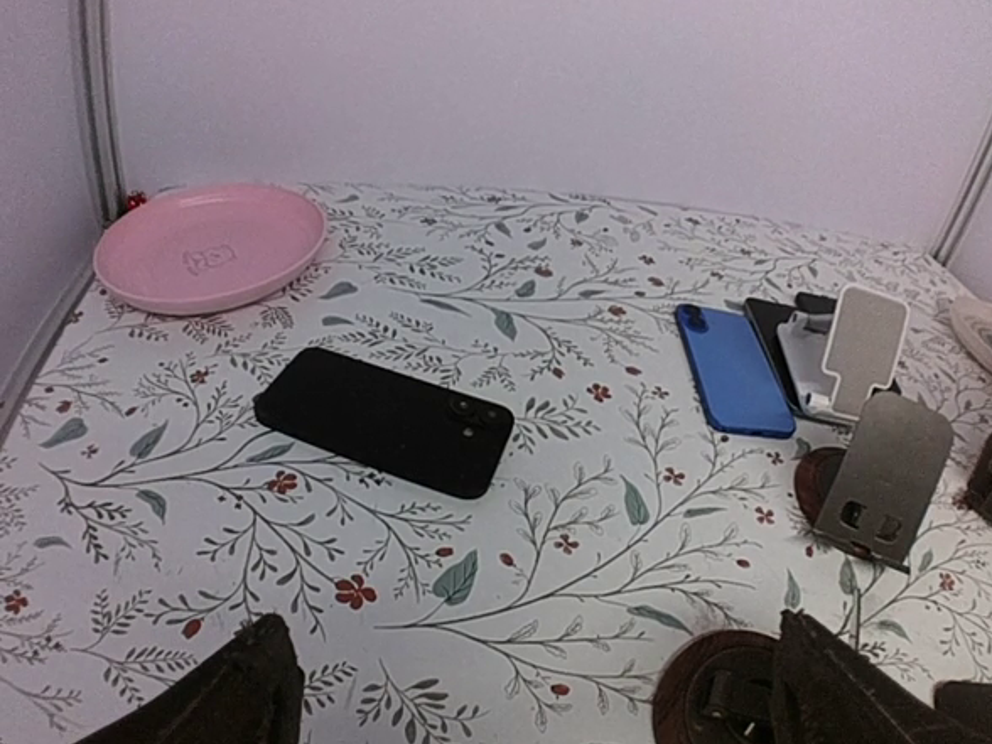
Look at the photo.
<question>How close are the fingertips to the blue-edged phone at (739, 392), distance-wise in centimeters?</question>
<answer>34.3 cm.</answer>
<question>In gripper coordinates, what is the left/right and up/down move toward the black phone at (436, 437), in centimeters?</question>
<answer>Left 5.7 cm and down 8.8 cm.</answer>
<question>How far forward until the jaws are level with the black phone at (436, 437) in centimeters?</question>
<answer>20.8 cm.</answer>
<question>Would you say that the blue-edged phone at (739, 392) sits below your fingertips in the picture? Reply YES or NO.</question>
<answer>NO.</answer>
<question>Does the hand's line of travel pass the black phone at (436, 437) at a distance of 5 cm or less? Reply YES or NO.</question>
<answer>NO.</answer>
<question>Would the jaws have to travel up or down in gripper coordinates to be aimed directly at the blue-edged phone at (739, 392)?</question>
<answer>Down.</answer>
